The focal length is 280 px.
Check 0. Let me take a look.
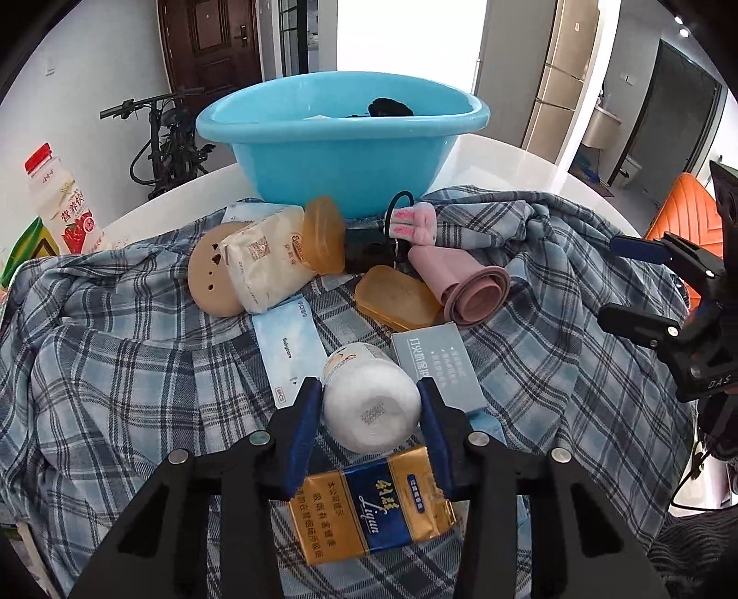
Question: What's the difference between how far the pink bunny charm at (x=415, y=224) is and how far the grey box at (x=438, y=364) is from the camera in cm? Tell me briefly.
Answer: Around 3.8 cm, I think.

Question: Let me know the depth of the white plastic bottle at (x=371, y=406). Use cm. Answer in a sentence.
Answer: The camera is 10.0 cm from the white plastic bottle at (x=371, y=406).

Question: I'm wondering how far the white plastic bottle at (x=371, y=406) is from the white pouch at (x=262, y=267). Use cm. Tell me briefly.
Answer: Straight line: 12.2 cm.

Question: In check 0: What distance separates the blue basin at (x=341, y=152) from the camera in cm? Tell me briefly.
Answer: 17.9 cm from the camera.

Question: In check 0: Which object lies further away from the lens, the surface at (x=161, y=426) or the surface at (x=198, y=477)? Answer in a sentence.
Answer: The surface at (x=161, y=426) is the farther one.

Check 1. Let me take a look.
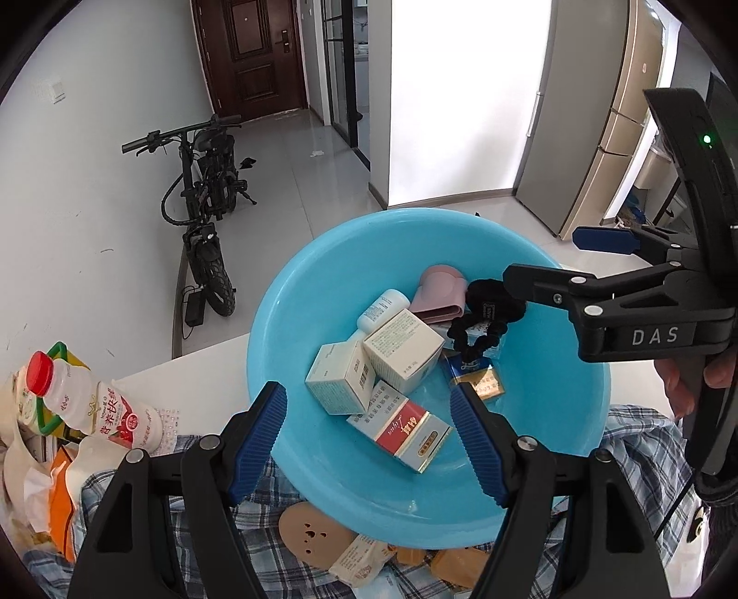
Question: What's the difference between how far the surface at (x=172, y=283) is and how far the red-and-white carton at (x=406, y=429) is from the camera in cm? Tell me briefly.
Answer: 97.3 cm, approximately.

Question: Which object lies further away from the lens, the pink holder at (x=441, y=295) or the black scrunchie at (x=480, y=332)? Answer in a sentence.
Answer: That's the pink holder.

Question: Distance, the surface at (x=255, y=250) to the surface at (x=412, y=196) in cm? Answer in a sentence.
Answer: The distance is about 95.0 cm.

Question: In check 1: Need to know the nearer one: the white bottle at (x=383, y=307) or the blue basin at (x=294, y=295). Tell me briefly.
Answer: The blue basin, I think.

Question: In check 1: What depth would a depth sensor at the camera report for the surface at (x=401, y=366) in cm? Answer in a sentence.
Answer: It's roughly 24.8 cm from the lens.

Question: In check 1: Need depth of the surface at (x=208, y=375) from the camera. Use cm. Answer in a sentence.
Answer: It's 30.9 cm away.

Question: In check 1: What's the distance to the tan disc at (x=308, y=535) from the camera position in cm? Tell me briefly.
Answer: Around 19.4 cm.

